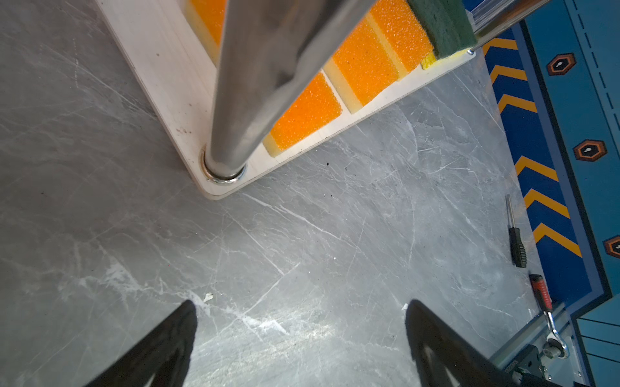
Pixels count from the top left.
The camera sees the orange sponge at [315, 109] at a depth of 17.3 cm.
According to the wrist camera, the orange sponge at [315, 109] sits relative to the claw's center line at 6.4 cm up.
